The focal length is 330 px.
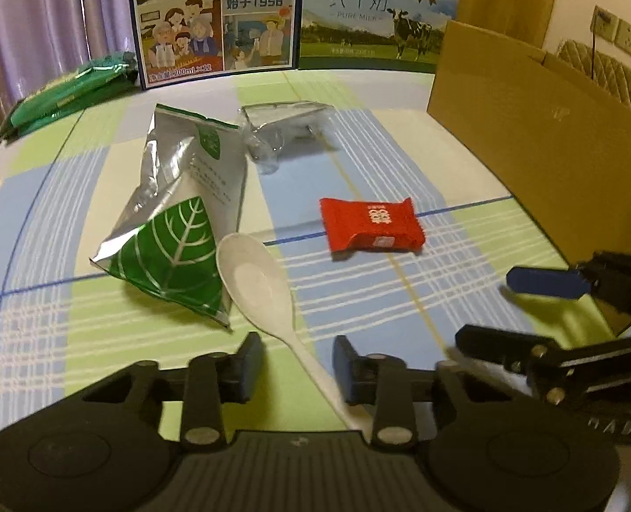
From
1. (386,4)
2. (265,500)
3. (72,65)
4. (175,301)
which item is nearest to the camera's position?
(265,500)

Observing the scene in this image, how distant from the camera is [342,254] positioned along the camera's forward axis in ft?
0.70

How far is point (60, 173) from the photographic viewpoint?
0.803 ft

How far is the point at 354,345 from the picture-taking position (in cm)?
17.3

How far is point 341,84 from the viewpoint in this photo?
1.310ft

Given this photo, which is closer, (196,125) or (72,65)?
(196,125)

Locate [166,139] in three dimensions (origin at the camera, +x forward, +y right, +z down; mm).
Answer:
(208, -105, -84)

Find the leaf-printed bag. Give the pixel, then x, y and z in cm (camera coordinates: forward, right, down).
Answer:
(178, 218), at (16.6, -7.3, -2.0)

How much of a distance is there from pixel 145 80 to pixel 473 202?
16.48 inches

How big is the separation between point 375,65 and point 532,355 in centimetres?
48.2

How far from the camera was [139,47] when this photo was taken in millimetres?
315

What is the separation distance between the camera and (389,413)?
68 mm

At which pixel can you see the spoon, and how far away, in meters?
(258, 289), 0.188 meters

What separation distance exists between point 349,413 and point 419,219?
15.4cm

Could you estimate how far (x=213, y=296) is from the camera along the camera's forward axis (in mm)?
171

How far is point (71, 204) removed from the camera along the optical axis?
22.0cm

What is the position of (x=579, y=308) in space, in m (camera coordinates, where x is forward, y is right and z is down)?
(0.199, 0.213, 0.041)

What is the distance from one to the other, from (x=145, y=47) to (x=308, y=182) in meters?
0.30

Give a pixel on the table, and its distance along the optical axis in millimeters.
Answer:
[28, 227], 198 millimeters

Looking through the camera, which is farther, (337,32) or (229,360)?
(337,32)
